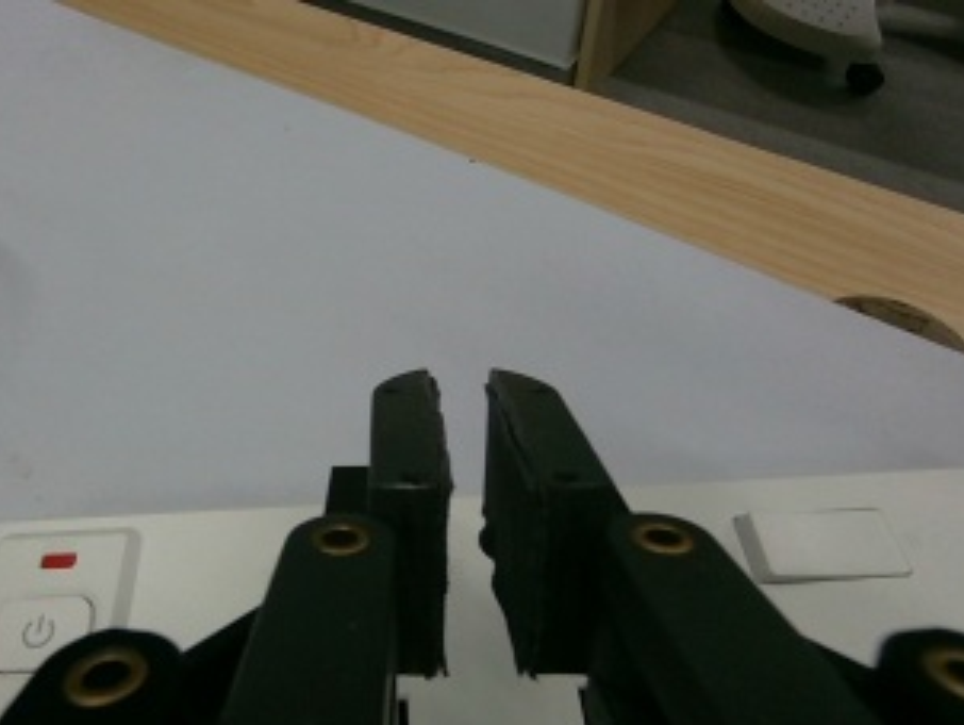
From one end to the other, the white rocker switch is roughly 29 mm.
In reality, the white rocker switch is 13 mm wide.
